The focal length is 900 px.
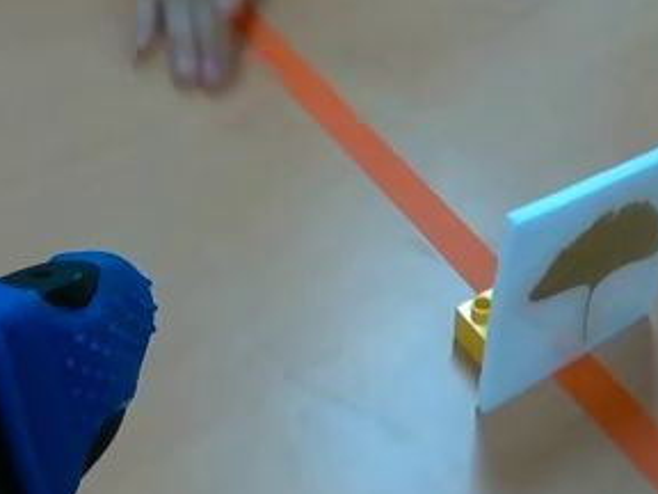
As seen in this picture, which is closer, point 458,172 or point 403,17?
point 458,172

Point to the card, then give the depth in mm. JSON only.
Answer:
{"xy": [595, 266], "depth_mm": 311}

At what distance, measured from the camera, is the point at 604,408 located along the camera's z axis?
33.8 centimetres

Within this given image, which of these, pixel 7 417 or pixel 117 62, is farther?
pixel 117 62

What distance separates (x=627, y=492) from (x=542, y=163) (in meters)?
0.169

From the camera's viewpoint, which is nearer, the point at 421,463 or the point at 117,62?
the point at 421,463

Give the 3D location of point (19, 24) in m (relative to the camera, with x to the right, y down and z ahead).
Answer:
(-0.166, -0.121, 0.509)

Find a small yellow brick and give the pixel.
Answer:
(478, 328)

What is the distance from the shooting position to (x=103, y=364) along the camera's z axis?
10.5 cm

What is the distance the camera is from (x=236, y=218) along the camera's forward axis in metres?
0.410

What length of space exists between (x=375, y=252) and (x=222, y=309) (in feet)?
0.229

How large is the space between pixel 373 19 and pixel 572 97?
12.1cm

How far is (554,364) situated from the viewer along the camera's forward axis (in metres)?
0.344

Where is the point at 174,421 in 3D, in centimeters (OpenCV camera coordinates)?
(-5.7, 6.6, 34.7)

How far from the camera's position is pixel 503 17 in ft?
1.637

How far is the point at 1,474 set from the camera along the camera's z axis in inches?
3.67

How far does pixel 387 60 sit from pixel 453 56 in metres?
0.036

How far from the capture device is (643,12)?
498 millimetres

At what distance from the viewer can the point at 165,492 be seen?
1.077ft
